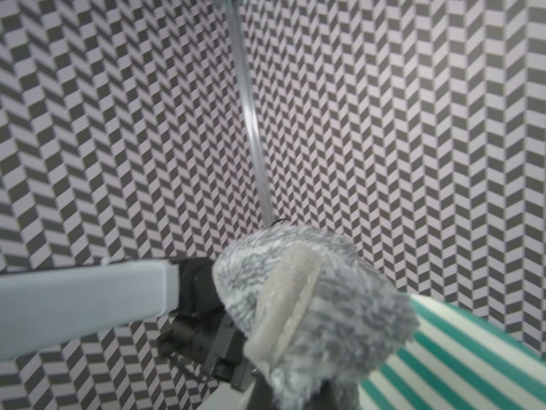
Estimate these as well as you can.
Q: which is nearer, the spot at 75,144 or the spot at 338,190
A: spot at 75,144
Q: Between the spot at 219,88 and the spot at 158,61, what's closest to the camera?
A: spot at 158,61
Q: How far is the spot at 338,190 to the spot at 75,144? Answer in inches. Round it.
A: 22
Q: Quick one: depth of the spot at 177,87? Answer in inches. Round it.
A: 22
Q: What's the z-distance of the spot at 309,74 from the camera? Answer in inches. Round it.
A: 23
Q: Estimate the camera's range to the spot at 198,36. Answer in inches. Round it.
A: 24
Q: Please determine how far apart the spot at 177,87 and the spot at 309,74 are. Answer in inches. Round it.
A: 13
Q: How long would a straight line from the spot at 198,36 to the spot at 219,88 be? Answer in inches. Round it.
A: 5
